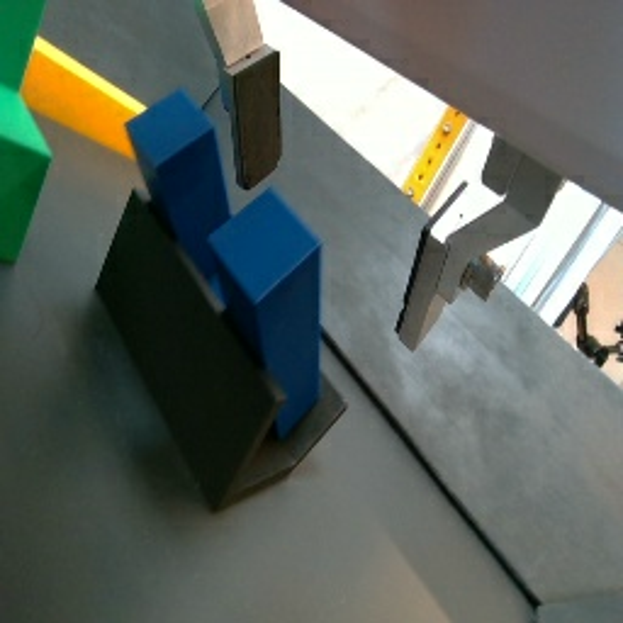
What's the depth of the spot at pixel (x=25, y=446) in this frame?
About 126 mm.

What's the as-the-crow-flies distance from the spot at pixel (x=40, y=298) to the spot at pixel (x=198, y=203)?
About 80 mm.

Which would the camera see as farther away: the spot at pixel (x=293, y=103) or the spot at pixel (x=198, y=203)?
The spot at pixel (x=293, y=103).

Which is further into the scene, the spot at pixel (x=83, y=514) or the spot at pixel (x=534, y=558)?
The spot at pixel (x=534, y=558).

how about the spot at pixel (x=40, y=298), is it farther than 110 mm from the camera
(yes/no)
Yes.

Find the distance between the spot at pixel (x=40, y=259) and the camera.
About 195 mm.

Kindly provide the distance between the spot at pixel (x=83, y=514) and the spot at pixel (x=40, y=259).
About 119 mm.

